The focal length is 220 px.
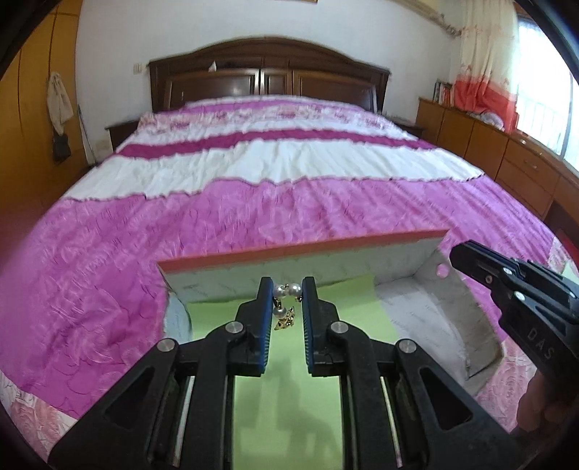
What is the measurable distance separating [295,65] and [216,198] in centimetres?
166.3

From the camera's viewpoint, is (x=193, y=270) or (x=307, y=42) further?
(x=307, y=42)

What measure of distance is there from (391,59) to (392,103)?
47.0 cm

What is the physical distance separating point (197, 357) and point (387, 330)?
0.631ft

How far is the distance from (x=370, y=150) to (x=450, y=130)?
154.9cm

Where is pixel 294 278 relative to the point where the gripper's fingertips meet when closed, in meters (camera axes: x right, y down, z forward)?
(0.007, 0.007, 0.063)

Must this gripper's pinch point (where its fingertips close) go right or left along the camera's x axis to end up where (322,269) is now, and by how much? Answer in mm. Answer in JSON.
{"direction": "right", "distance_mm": 33}

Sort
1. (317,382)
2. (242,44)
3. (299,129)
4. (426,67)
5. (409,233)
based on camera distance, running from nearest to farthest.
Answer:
(317,382) → (409,233) → (299,129) → (242,44) → (426,67)

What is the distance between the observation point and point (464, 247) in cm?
11.6

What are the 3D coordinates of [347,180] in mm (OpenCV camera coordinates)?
(129, -106, 444)

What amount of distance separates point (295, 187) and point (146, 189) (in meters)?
0.312

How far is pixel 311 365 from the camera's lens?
66mm

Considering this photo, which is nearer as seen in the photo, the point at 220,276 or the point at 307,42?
the point at 220,276

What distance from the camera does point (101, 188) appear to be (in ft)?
1.285

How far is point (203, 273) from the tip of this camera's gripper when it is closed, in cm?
7.0

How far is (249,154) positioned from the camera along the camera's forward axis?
0.507m

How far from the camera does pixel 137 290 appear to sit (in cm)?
19.7

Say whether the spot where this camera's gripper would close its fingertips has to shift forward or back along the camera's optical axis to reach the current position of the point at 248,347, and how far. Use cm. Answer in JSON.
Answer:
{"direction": "back", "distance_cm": 5.9}

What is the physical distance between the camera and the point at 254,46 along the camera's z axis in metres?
1.255

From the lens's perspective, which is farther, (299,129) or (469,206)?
(299,129)

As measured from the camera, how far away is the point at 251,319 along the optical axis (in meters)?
0.085

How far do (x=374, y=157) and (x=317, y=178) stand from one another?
0.278 meters

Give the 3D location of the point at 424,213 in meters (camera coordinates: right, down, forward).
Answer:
(0.257, -0.032, 0.355)

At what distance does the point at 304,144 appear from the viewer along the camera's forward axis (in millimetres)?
633

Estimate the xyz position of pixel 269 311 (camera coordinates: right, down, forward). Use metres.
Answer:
(-0.007, 0.035, 0.091)

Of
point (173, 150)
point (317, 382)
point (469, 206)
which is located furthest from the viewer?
point (173, 150)

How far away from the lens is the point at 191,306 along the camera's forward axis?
0.611 feet
